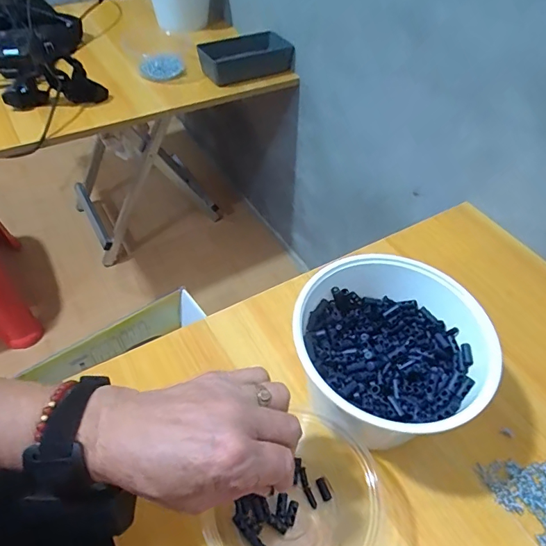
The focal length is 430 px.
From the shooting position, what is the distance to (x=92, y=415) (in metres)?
0.279

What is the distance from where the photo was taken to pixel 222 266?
124.0 cm

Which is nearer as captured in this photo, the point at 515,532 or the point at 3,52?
the point at 515,532

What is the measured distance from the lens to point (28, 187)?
4.567ft

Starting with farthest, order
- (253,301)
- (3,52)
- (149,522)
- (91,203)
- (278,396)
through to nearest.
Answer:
(91,203)
(3,52)
(253,301)
(149,522)
(278,396)

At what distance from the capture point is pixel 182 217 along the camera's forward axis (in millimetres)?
1311

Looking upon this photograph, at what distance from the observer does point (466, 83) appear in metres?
0.583

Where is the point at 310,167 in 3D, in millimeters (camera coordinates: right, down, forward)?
(92, -257, 1044)

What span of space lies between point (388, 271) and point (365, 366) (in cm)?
9.6

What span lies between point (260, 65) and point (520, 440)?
0.810 metres

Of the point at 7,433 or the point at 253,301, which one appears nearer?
the point at 7,433

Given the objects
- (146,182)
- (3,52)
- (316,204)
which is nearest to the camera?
(3,52)

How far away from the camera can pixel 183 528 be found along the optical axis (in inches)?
13.78

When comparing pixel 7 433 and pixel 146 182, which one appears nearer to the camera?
pixel 7 433

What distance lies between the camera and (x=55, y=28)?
947 mm

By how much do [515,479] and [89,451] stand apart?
1.202ft

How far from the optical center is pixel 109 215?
4.596 feet

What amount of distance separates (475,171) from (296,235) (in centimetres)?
54.7

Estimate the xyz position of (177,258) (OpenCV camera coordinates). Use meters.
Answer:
(-0.280, -0.044, 1.259)

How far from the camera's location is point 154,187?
121.6cm

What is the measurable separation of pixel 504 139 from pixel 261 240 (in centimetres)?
78.8

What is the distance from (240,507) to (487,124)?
560mm

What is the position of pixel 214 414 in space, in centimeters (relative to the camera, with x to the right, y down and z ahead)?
(-3.7, 9.0, 27.5)
